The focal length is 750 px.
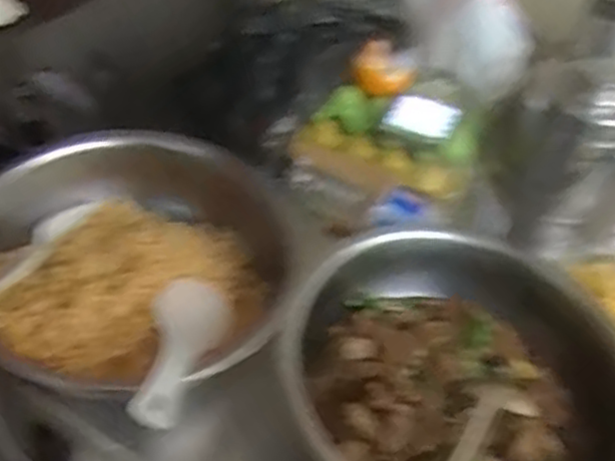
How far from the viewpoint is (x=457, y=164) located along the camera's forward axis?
952 mm

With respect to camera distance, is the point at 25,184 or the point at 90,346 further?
the point at 25,184

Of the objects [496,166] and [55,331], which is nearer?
[55,331]

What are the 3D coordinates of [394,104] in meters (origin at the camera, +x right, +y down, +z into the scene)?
(0.108, -0.158, 0.963)

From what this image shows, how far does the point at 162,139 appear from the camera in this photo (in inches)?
34.03

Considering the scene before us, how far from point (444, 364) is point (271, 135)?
351mm

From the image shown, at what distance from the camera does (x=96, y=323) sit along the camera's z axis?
0.71 metres

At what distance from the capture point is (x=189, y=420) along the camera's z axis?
776 millimetres

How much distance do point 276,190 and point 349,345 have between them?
26.8 cm

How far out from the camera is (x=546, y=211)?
920 mm

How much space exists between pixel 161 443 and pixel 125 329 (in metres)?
0.14

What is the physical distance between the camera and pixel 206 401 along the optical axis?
0.78 meters

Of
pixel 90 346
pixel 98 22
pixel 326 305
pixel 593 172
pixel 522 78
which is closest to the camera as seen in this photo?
pixel 90 346

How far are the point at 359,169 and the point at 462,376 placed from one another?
430 millimetres

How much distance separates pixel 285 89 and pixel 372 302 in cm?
31.4

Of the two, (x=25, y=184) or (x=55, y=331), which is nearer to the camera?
(x=55, y=331)

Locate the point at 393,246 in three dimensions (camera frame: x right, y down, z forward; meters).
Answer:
(0.087, 0.016, 0.779)

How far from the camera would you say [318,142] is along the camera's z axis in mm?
1068

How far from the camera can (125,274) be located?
0.74 meters

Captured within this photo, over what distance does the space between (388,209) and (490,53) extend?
9.80 inches

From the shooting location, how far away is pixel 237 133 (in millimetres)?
940

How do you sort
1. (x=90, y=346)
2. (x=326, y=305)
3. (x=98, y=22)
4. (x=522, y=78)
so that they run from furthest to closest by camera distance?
(x=98, y=22), (x=522, y=78), (x=326, y=305), (x=90, y=346)

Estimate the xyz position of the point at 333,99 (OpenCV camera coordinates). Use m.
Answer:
(0.033, -0.171, 0.999)
